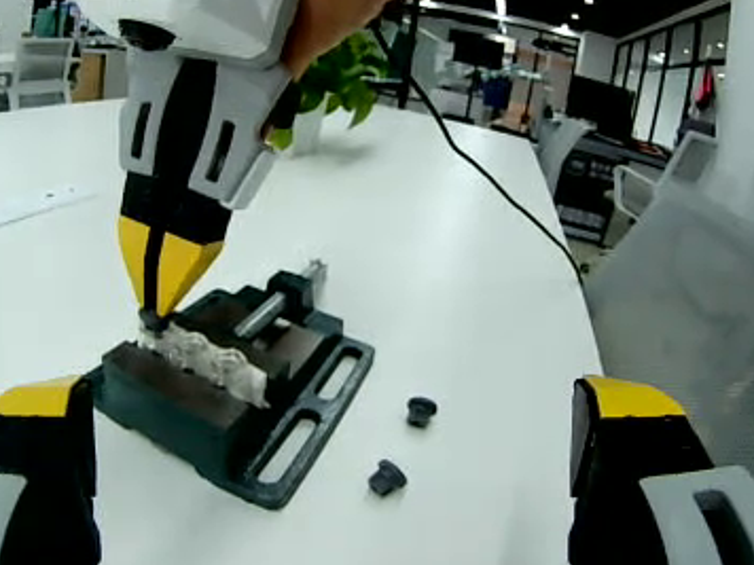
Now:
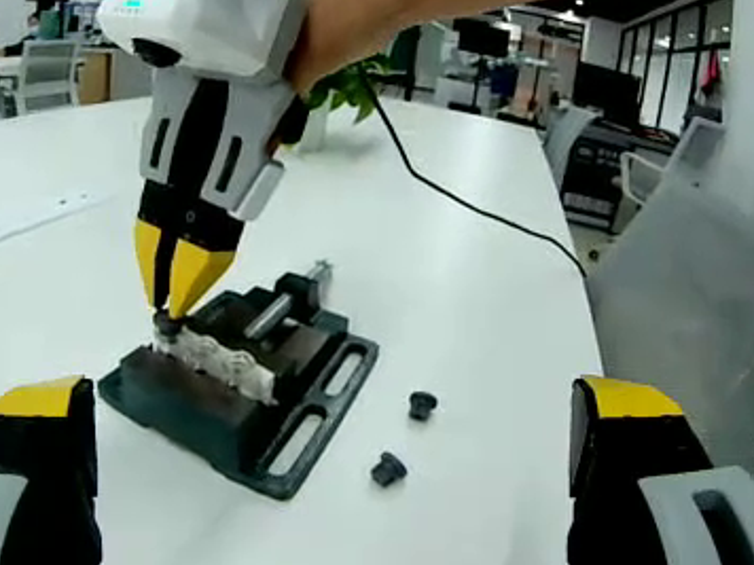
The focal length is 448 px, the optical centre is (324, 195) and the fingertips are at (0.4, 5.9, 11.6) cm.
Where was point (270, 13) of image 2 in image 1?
out of view
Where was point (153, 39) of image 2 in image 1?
[144, 19]
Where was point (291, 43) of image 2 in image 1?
[290, 20]
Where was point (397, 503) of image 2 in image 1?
[394, 513]
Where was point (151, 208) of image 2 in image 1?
[136, 203]
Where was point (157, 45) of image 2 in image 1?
[148, 26]
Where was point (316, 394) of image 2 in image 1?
[310, 398]
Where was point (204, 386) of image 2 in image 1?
[191, 385]
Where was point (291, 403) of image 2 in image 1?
[283, 406]
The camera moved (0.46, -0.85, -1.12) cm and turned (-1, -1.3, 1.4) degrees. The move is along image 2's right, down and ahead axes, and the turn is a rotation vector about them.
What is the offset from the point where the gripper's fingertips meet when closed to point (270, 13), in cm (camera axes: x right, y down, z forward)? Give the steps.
In image 1: out of view, so can't triangulate
Estimated depth ≈ 16.6 cm
Right of the camera ≈ -2.2 cm
Down from the camera ≈ -7.2 cm
Offset = (right, down, depth) - fingertips = (-2.2, -7.2, 16.6) - (0.4, 5.9, 11.6) = (-2.6, -13.1, 5.0) cm
Between the fingers? no
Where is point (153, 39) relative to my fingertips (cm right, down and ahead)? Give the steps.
In image 1: (144, 19)
Lens distortion: too large to triangulate
Estimated depth ≈ 15.1 cm
Right of the camera ≈ -6.4 cm
Down from the camera ≈ -5.8 cm
Offset = (right, down, depth) - fingertips = (-6.4, -5.8, 15.1) - (0.4, 5.9, 11.6) = (-6.8, -11.7, 3.5) cm
Between the fingers? no
